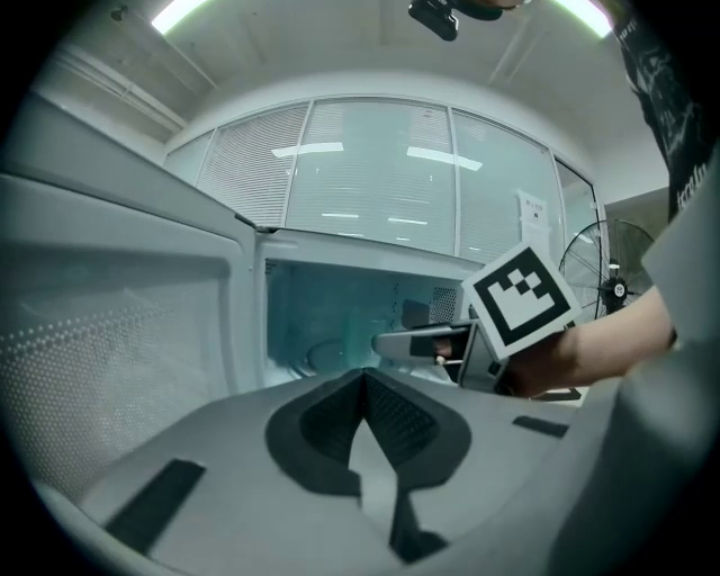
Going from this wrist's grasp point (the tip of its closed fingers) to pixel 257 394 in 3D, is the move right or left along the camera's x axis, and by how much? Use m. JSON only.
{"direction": "left", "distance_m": 0.057}

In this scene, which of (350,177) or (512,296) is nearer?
(512,296)

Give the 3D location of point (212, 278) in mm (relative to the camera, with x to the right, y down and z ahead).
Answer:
(-107, -6, 98)

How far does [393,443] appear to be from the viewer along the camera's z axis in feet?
0.234

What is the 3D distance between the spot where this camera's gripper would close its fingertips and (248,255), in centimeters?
14.0

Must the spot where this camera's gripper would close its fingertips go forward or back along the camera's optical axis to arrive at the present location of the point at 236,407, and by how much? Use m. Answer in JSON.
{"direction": "back", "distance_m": 0.059}

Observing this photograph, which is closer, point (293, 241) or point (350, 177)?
point (293, 241)

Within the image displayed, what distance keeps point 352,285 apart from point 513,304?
38.0 centimetres

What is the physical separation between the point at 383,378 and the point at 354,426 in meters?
0.042

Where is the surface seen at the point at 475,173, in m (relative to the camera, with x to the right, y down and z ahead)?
(0.768, -0.769, 0.894)

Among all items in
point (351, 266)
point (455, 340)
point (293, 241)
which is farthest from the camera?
point (351, 266)

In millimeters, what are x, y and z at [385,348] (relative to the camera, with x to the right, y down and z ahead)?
(25, 65, 175)

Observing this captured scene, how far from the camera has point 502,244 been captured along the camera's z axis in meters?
0.913

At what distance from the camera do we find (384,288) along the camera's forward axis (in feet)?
1.523

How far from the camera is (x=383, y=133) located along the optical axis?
91.9 centimetres

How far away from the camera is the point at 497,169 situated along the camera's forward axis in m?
0.878

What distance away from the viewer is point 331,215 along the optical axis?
970 millimetres

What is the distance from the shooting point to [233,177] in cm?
101.4

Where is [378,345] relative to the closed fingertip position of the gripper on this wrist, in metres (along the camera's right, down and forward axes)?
(0.011, 0.012, 0.073)

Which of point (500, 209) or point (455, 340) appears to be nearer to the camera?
point (455, 340)

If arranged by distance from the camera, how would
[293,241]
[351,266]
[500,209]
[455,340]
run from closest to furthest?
[455,340], [293,241], [351,266], [500,209]

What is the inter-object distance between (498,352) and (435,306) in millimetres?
219

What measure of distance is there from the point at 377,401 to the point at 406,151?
129.7 centimetres

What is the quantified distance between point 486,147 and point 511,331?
1558mm

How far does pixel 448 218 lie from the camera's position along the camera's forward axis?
0.925 metres

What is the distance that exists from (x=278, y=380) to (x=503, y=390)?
27.1 cm

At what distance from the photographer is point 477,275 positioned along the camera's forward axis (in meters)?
0.115
